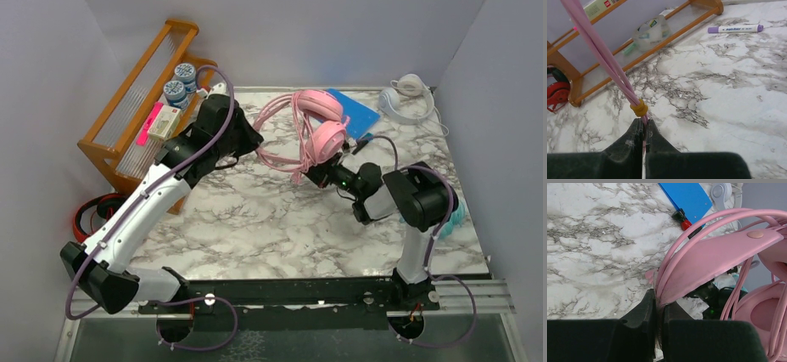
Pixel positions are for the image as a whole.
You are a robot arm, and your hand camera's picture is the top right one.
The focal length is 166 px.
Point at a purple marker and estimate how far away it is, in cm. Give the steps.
Position in the image: (734, 29)
Endpoints: (707, 29), (763, 28)
Apparent span = sqrt((763 - 707)**2 + (29 - 28)**2) = 56 px
Actual span ~ 12.2 cm
Distance = focal length * actual span / apparent span = 166 * 12.2 / 56 = 36.2 cm
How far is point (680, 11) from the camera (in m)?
0.56
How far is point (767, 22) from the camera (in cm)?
32.6
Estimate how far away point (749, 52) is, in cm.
29.7
